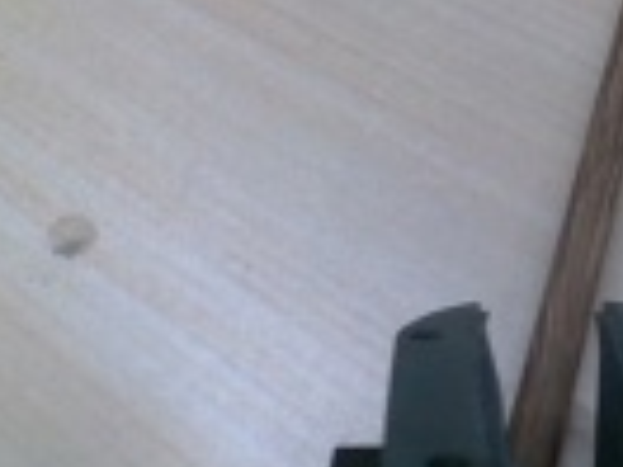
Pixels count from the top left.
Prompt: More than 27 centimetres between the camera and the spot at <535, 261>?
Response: no

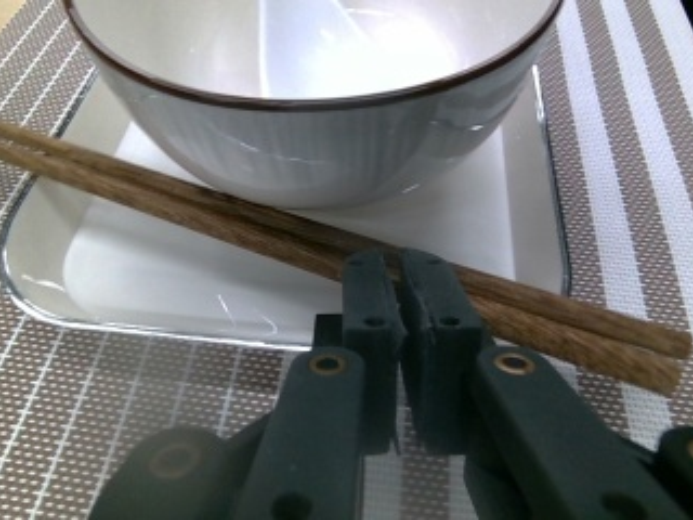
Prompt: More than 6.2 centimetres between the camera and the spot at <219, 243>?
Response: yes

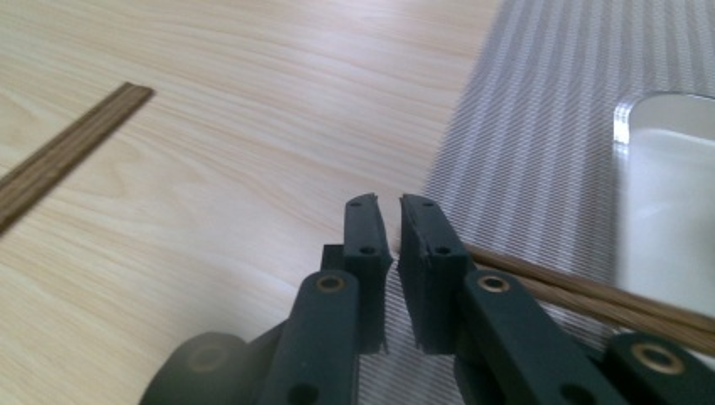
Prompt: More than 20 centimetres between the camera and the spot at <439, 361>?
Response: no

